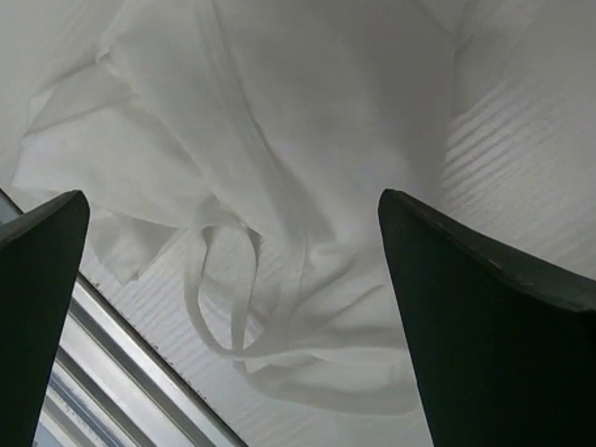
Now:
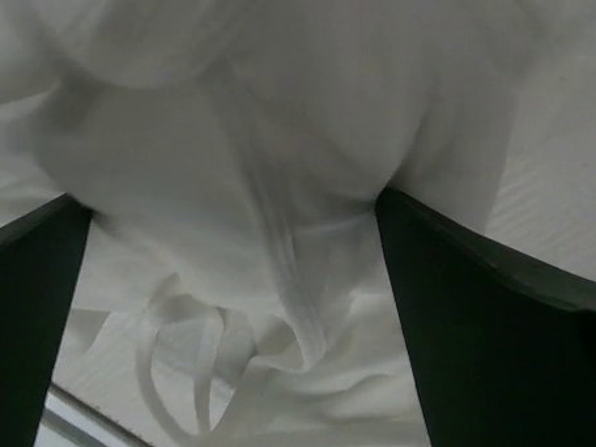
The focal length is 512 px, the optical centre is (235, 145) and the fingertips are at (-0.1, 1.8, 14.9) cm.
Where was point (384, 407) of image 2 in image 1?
[382, 320]
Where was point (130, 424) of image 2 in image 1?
[178, 362]
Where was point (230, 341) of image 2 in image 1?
[262, 272]
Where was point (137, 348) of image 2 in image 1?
[186, 271]
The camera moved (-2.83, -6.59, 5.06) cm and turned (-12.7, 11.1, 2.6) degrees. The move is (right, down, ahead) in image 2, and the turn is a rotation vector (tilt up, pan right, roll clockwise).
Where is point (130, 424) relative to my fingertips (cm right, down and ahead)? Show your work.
Match in image 1: (178, 362)
Lens distortion: small
With the camera's turn undone = (178, 362) rotated by (12.7, -11.1, -2.6) degrees = (88, 248)
Parallax in y = 248 − 424 = -176 px
Pixels from centre = 248 − 145 = 103 px
Depth = (focal length × move down − pixels from centre × move ahead) / parallax = (512 × (-6.59) − 103 × 5.06) / (-176) = (-3374.08 − 521.18) / (-176) = -3895.26 / (-176) = 22.1 cm
Right of the camera ≈ -4.6 cm
Down from the camera ≈ 12.2 cm
From the fingertips = (right, down, depth) − fingertips = (-4.6, 12.2, 22.1) − (-0.1, 1.8, 14.9) = (-4.5, 10.4, 7.2) cm
Would closing now pinch that exact spot? no
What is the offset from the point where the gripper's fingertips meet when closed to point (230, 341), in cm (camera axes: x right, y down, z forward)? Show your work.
Match in image 1: (262, 272)
Lens distortion: small
With the camera's turn undone = (262, 272) rotated by (12.7, -11.1, -2.6) degrees = (166, 157)
Parallax in y = 157 − 341 = -184 px
Pixels from centre = 157 − 145 = 12 px
Depth = (focal length × move down − pixels from centre × move ahead) / parallax = (512 × (-6.59) − 12 × 5.06) / (-184) = (-3374.08 − 60.72) / (-184) = -3434.8 / (-184) = 18.7 cm
Right of the camera = (x − centre x) × depth / focal length = (230 − 235) × 18.7 / 512 = -0.2 cm
Down from the camera = (y − centre y) × depth / focal length = (341 − 145) × 18.7 / 512 = 7.2 cm
From the fingertips = (right, down, depth) − fingertips = (-0.2, 7.2, 18.7) − (-0.1, 1.8, 14.9) = (-0.1, 5.4, 3.8) cm
Would closing now pinch that exact spot? no
